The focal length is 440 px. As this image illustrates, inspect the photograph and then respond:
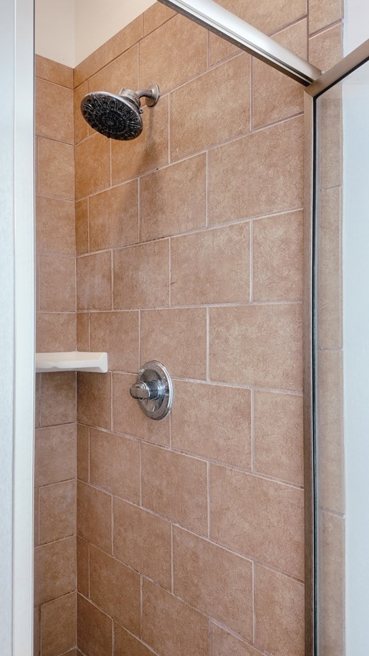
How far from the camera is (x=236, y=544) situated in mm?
934

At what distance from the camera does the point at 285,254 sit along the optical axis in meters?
0.84

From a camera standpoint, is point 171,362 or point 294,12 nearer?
point 294,12

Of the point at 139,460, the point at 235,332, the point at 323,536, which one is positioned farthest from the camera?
the point at 139,460

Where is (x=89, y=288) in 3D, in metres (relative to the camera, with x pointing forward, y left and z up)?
(1.29, 0.28, 0.12)

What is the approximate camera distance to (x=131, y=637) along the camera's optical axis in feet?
3.93

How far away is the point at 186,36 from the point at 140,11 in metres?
0.19

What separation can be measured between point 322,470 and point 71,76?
113cm

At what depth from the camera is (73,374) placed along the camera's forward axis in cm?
134

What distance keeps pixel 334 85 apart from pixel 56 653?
1636mm

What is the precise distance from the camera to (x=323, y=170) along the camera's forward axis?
774mm

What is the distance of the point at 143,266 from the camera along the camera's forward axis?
116 centimetres

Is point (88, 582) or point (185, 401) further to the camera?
point (88, 582)

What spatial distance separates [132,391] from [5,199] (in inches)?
27.7

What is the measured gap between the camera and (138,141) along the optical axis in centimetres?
116

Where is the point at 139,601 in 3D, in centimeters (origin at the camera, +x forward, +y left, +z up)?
(117, 12, -73)

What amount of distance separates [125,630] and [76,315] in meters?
0.90

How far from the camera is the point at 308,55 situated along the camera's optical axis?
80 cm

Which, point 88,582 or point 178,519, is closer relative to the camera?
point 178,519

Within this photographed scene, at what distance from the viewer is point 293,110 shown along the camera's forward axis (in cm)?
83

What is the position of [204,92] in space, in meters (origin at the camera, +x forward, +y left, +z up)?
(0.99, -0.05, 0.53)

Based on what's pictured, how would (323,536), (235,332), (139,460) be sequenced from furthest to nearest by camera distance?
1. (139,460)
2. (235,332)
3. (323,536)

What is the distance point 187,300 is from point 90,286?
1.26 ft
